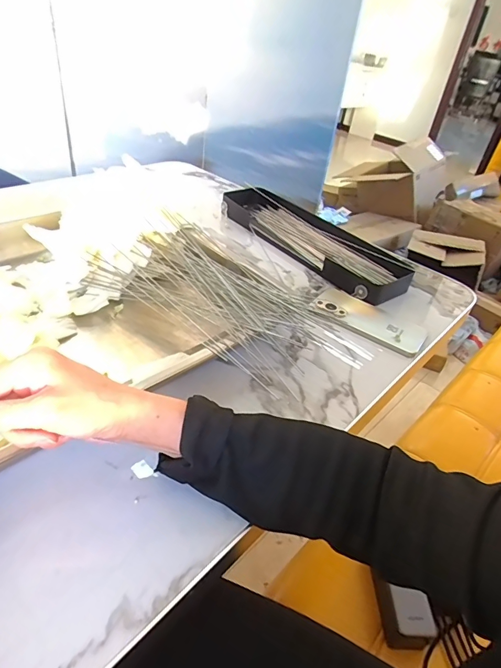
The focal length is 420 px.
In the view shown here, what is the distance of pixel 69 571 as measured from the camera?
11.74 inches

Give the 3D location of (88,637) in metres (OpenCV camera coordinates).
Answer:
(-0.105, 0.196, 0.269)

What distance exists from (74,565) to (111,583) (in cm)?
3.1

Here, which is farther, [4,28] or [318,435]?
[4,28]

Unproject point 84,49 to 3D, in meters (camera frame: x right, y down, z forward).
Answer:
(-0.432, -0.741, 1.083)

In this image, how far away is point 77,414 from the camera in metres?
0.281

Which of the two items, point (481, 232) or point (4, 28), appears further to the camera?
point (481, 232)

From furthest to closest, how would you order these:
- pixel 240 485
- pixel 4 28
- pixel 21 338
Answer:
pixel 4 28 → pixel 21 338 → pixel 240 485

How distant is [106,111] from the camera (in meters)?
1.171

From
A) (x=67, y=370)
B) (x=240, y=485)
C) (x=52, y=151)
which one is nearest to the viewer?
(x=67, y=370)

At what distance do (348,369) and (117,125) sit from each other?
3.549 ft

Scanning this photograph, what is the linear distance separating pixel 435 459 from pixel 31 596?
0.763 metres

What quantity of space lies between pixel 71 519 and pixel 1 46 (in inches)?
47.81

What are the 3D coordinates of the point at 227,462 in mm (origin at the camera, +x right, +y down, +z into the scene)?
(-18, 99, 321)

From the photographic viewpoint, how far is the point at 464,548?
0.936 feet

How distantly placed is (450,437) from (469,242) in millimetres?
1662

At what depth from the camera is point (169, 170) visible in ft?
3.385

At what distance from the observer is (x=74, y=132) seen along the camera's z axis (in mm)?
1150

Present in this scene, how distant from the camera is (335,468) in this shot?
0.340m

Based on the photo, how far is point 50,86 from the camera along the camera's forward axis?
1.094m

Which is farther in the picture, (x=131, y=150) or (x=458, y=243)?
(x=458, y=243)

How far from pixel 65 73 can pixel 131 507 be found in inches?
45.74

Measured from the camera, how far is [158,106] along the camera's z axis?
1226 millimetres
